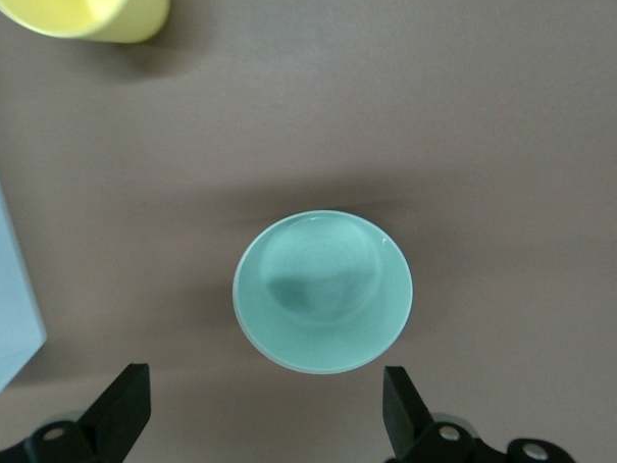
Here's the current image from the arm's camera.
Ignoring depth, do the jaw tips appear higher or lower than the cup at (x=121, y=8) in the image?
Lower
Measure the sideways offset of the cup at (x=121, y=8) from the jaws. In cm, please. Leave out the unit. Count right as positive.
-8.0
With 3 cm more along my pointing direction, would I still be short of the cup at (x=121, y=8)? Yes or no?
Yes
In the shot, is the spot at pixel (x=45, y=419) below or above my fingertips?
Below
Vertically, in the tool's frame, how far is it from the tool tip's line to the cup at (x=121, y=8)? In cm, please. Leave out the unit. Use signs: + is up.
17.1
